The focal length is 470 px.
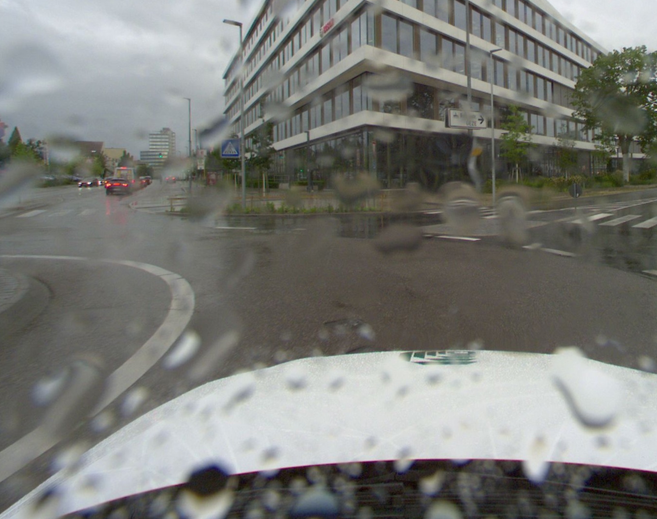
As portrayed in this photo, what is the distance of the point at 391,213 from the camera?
19417mm

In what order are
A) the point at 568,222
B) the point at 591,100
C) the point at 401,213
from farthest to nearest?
the point at 591,100
the point at 401,213
the point at 568,222

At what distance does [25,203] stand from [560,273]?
3109 centimetres

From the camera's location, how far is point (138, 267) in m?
8.97

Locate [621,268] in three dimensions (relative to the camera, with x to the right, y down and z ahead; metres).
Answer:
(4.61, 0.21, 6.85)

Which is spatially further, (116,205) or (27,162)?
(27,162)

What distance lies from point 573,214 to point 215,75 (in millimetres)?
15514

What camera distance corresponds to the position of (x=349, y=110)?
39.7m

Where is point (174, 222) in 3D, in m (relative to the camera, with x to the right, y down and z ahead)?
(-5.95, -1.63, 21.06)

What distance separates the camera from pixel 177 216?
69.8ft

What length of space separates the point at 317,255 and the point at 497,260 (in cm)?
343

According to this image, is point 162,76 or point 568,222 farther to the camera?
point 162,76

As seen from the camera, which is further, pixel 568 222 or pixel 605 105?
pixel 605 105

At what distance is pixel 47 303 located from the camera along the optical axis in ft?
21.5

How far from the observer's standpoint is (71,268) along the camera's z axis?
9.14 meters

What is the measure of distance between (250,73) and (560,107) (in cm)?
5096

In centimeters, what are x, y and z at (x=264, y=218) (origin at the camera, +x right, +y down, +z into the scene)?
(-261, -183, 2186)

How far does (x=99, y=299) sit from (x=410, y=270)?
13.5 ft

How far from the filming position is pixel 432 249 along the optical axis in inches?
380

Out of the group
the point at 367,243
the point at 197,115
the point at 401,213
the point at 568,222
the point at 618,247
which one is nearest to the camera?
the point at 618,247

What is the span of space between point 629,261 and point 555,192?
68.5ft

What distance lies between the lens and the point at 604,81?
127 ft

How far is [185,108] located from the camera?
2042cm
